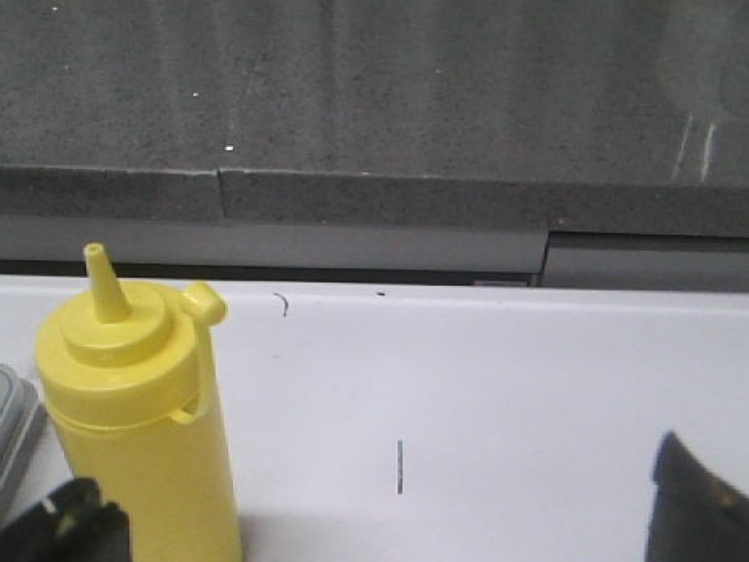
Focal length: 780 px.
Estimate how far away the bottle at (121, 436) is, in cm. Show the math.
True size ≈ 5.9 cm
Edge pixels: (60, 441), (223, 430)
Size in pixels = √((223 − 60)² + (441 − 430)²) = 163 px
Distance = focal length × true size ÷ size in pixels = 780 × 5.9 ÷ 163 = 28.2 cm
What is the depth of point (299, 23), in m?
0.70
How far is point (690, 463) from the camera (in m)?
0.11
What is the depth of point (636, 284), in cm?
57.8
